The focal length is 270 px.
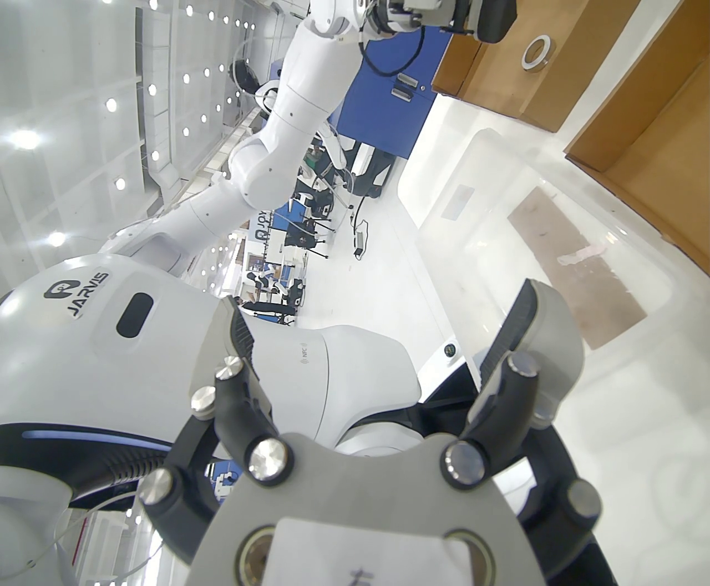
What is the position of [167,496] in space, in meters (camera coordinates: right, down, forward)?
(-0.049, 0.054, 0.060)

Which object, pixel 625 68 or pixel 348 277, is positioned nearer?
pixel 625 68

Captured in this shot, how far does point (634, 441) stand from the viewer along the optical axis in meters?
0.225

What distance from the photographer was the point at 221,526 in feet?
0.164

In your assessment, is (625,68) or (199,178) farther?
(199,178)

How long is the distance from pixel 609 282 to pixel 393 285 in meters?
1.587

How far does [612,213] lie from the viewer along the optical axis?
27.5cm

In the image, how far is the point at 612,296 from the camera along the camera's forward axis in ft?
0.864

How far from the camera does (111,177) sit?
11.844ft

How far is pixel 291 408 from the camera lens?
381mm

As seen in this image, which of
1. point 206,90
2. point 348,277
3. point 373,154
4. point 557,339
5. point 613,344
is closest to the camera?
point 557,339

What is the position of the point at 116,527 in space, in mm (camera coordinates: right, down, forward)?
(-2987, 2994, 2730)

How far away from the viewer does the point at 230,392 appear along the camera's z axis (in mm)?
74

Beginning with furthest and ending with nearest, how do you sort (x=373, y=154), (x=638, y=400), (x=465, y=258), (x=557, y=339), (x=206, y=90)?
(x=206, y=90) → (x=373, y=154) → (x=465, y=258) → (x=638, y=400) → (x=557, y=339)

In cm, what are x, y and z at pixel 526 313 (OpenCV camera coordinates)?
(5.1, 1.1, 8.3)

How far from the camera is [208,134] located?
559.1 cm

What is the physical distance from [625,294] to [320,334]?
42.6 cm

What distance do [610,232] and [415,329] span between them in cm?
132.4

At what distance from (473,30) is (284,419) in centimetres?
55.9

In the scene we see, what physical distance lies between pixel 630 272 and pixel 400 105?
1265 millimetres

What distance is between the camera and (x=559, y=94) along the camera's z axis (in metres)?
0.315

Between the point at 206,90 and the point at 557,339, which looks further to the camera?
the point at 206,90

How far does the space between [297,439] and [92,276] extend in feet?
1.263
